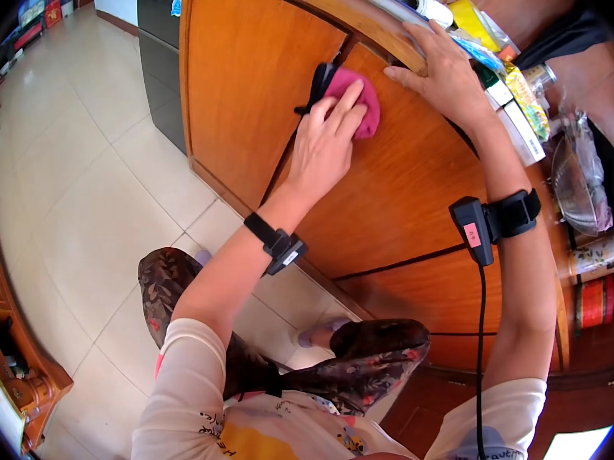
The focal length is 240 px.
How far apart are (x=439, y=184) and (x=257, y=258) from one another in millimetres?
268

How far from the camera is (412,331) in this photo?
49.7 centimetres

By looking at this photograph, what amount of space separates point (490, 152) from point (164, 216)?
95.1 cm

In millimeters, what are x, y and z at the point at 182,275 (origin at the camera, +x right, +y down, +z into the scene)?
(-209, 76, 353)

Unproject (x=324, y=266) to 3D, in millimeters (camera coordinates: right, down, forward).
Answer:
(57, 119, 759)

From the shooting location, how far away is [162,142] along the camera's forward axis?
30.63 inches

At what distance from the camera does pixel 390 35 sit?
176 mm

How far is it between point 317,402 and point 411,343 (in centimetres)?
25.6

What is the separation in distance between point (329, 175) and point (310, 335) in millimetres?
637

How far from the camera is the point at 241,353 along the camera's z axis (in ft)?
1.360

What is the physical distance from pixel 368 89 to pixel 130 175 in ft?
3.058

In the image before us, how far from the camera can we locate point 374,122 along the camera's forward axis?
0.843 feet

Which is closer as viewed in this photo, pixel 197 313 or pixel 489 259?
pixel 489 259

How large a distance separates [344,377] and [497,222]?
47.6 centimetres

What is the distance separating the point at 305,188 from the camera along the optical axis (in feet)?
0.970

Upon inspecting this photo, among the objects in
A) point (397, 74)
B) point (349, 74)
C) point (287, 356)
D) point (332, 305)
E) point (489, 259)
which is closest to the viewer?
point (489, 259)

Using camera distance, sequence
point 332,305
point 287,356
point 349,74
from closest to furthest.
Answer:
point 349,74
point 287,356
point 332,305

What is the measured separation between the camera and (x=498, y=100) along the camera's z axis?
0.276 meters

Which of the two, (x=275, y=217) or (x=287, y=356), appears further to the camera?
(x=287, y=356)

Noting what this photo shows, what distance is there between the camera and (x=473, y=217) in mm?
183

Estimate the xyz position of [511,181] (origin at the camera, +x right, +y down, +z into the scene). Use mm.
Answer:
(178, -43, 144)

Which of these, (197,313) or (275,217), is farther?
(275,217)

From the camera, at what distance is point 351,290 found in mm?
817
